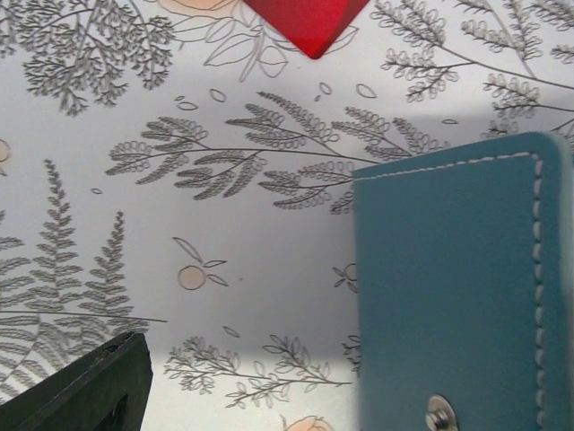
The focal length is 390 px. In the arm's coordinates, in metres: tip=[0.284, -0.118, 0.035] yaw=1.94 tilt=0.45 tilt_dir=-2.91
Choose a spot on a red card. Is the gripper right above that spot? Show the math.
Red card: at (309, 21)
Spot straight below the gripper: (295, 321)
Offset right in the picture ≈ 0.006 m
Offset up in the picture ≈ 0.096 m
Picture right, in the arm's axes = (cos(yaw), sin(yaw)) = (cos(1.94), sin(1.94)) = (-0.361, 0.933)
Picture up, in the arm's axes = (-sin(yaw), cos(yaw)) = (-0.933, -0.361)
Move = offset right × picture right + offset up × picture up = 0.006 × (-0.361, 0.933) + 0.096 × (-0.933, -0.361) = (-0.092, -0.029) m
Goal = tip + move = (0.284, -0.118) + (-0.092, -0.029) = (0.192, -0.147) m
Distance to move = √((-0.092)² + (-0.029)²) = 0.096 m
Lined up (within 0.02 m)? 0.096 ≥ 0.02, so no
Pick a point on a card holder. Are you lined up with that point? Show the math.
Card holder: at (502, 332)
Spot straight below the gripper: (295, 321)
Offset right in the picture ≈ 0.030 m
Offset up in the picture ≈ 0.015 m (measured in the arm's xy plane; from this camera angle, the point appears below the landing spot)
Picture right, in the arm's axes = (cos(yaw), sin(yaw)) = (cos(1.94), sin(1.94)) = (-0.361, 0.933)
Picture up, in the arm's axes = (-sin(yaw), cos(yaw)) = (-0.933, -0.361)
Move = offset right × picture right + offset up × picture up = 0.030 × (-0.361, 0.933) + 0.015 × (-0.933, -0.361) = (-0.025, 0.023) m
Goal = tip + move = (0.284, -0.118) + (-0.025, 0.023) = (0.259, -0.095) m
Distance to move = √((-0.025)² + 0.023²) = 0.034 m
Lined up (within 0.02 m)? 0.034 ≥ 0.02, so no
